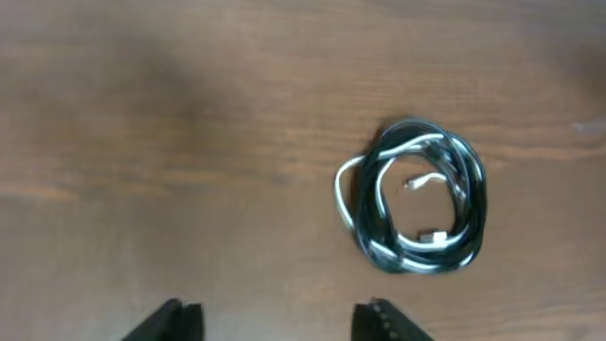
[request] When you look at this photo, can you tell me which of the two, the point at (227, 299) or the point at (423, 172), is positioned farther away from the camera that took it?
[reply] The point at (423, 172).
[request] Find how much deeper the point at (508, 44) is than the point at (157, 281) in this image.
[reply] Around 20.0 cm.
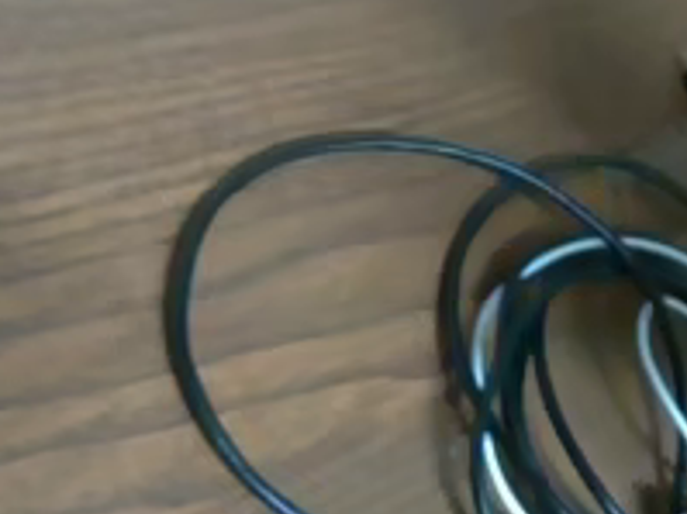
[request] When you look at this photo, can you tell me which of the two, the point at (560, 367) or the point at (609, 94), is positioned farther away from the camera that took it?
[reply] The point at (609, 94).
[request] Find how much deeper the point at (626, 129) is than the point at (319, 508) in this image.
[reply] Around 13.0 cm.
